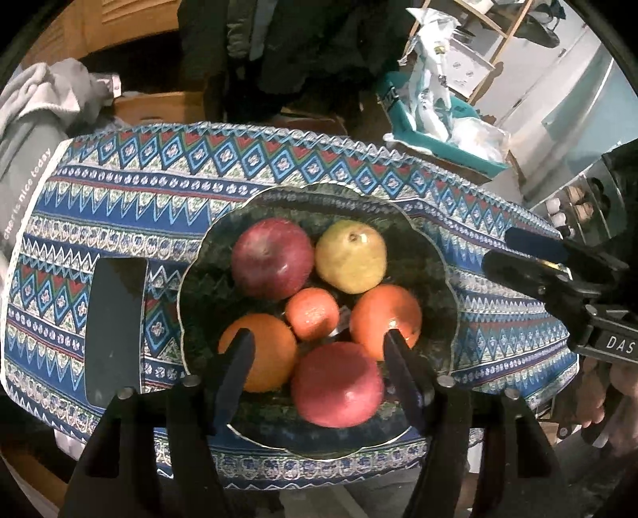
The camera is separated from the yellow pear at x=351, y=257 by 18.7 cm.
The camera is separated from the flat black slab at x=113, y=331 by 17.3 cm.
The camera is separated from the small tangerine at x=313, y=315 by 19.2 cm.
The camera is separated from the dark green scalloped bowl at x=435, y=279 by 22.6 cm.
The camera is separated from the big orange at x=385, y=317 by 18.7 cm.
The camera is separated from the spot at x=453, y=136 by 47.0 cm.
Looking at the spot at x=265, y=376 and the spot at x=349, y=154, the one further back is the spot at x=349, y=154.
